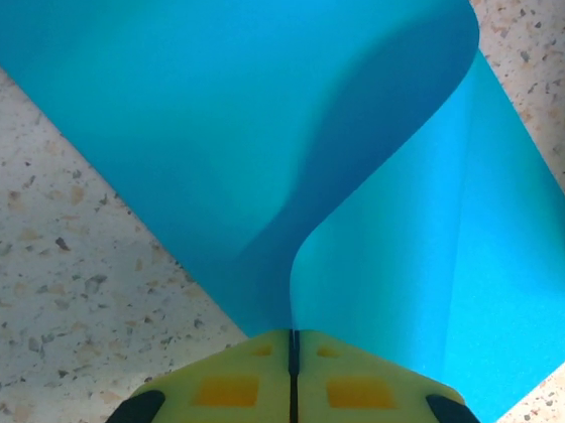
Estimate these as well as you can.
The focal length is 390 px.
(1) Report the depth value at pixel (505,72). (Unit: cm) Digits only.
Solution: 10.4
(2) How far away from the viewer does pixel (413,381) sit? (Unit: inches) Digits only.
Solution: 2.6
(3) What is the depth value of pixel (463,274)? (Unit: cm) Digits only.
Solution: 11.2
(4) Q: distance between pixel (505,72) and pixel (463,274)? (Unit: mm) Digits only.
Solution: 57
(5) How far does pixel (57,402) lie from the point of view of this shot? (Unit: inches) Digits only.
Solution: 3.9
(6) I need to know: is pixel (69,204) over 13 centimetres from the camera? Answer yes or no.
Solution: No.
